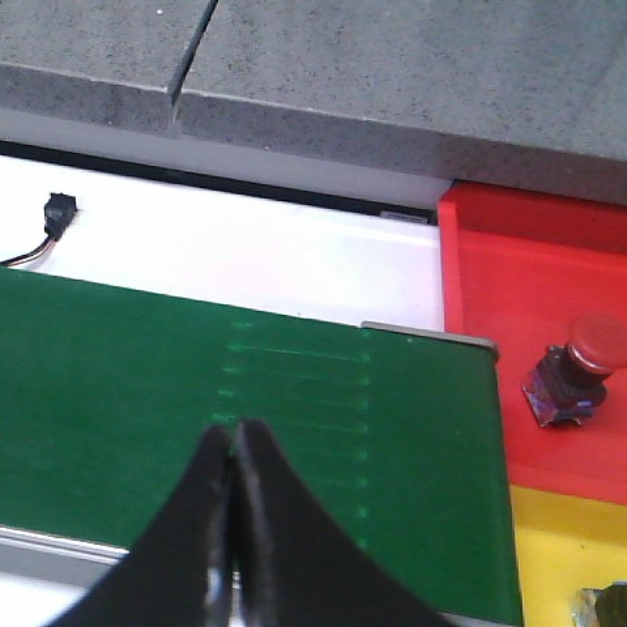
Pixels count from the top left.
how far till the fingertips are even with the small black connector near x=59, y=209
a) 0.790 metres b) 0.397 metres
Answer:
b) 0.397 metres
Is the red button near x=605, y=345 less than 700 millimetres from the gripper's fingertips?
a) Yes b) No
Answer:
a) Yes
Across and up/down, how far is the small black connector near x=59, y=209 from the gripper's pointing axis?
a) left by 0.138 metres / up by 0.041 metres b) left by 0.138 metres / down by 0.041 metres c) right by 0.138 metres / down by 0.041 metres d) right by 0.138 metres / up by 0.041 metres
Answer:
b) left by 0.138 metres / down by 0.041 metres
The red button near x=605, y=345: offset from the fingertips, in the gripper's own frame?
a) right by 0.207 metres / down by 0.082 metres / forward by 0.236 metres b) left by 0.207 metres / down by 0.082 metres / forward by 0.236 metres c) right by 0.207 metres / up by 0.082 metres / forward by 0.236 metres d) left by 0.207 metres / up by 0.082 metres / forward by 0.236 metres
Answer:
a) right by 0.207 metres / down by 0.082 metres / forward by 0.236 metres
